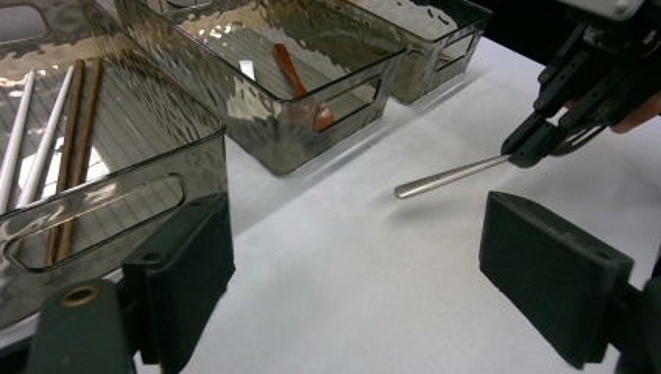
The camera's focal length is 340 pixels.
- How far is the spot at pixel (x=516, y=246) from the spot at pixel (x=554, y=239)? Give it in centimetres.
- roughly 1.2 centimetres
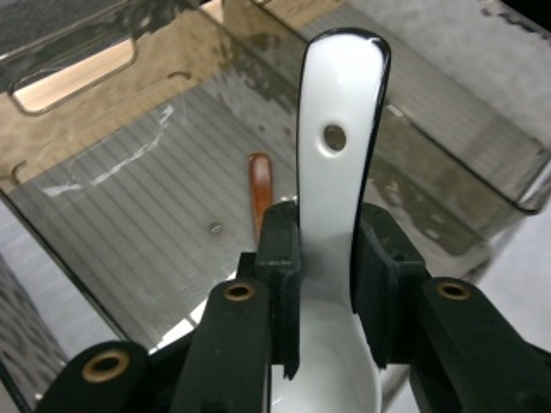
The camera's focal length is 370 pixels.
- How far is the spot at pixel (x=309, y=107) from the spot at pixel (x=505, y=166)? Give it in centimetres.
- roughly 28.4 centimetres
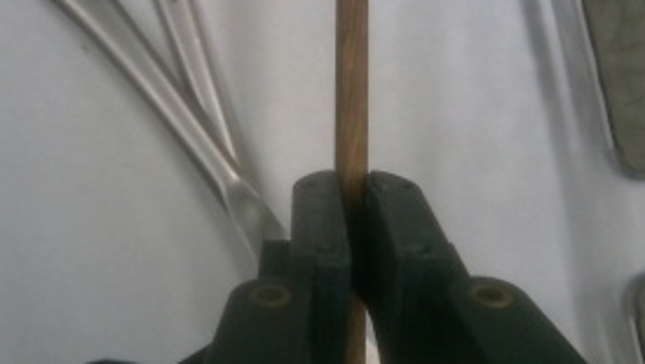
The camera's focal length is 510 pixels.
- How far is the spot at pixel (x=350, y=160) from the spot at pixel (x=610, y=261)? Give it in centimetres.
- roughly 14.3 centimetres
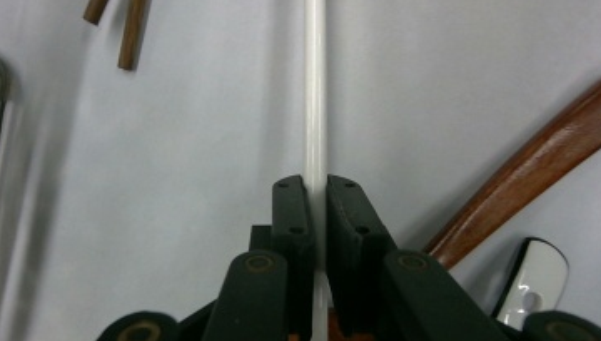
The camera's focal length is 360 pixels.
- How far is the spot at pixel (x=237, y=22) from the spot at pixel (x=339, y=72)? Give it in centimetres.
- roughly 3.6 centimetres
